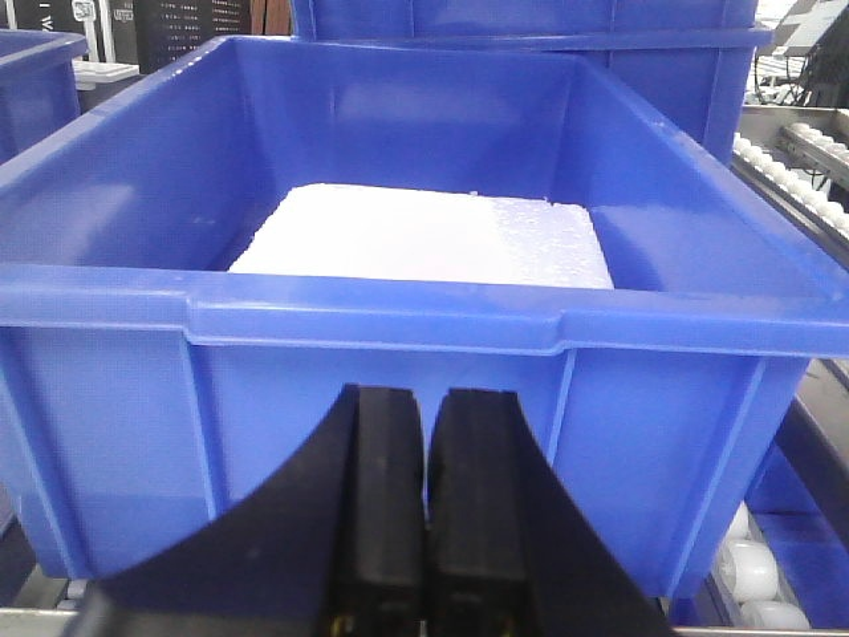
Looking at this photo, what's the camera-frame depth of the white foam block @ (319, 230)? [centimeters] Approx. 49.5 centimetres
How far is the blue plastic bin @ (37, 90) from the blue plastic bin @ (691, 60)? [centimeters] Approx. 60.9 centimetres
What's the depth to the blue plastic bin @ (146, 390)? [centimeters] Approx. 24.9 centimetres
